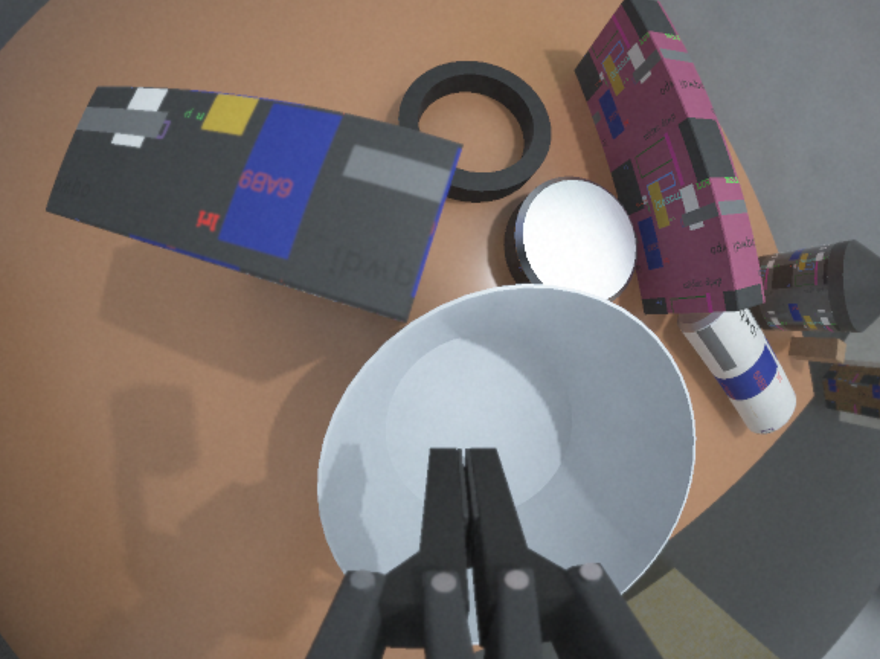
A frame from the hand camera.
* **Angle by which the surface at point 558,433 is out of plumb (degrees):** 90 deg
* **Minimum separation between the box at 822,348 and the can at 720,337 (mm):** 50 mm
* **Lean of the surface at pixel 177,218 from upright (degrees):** 90 deg
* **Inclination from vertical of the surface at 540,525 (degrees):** 20 deg
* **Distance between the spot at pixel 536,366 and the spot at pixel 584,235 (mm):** 89 mm
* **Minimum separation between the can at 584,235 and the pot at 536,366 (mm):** 15 mm
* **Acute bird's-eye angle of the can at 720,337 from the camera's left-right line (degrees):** 43 deg
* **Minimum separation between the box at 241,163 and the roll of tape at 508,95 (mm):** 46 mm
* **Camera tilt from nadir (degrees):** 5 deg
